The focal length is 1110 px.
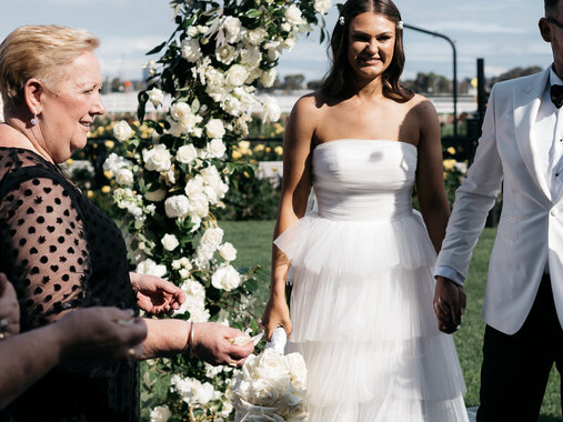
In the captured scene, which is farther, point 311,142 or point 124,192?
point 124,192

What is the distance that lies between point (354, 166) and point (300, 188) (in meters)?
0.35

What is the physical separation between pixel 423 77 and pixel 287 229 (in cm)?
5851

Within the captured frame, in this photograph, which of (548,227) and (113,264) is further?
(548,227)

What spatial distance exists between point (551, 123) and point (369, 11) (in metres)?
0.84

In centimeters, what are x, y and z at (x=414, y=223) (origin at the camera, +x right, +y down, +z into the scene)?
(51, 5, 427)

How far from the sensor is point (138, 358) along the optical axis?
2.30 meters

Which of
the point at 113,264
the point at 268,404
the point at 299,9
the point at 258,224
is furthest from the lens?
the point at 258,224

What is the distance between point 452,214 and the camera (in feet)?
13.4

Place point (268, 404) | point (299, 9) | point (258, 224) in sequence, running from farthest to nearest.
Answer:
point (258, 224) → point (299, 9) → point (268, 404)

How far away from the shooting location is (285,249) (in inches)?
171

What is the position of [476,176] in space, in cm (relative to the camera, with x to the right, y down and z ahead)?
(72, -13, 408)

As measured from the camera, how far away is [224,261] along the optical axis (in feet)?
19.6

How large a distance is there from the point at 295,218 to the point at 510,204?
97 cm

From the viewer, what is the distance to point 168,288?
317cm

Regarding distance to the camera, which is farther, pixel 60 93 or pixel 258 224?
pixel 258 224

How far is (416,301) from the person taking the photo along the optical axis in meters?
4.15

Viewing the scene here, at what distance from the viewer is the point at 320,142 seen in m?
4.30

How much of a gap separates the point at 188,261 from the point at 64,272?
10.8 ft

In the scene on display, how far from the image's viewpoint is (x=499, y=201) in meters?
19.0

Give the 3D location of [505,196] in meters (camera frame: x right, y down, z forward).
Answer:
(0.84, -0.06, 4.13)

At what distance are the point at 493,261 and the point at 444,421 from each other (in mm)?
629

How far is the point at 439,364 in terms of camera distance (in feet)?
13.6
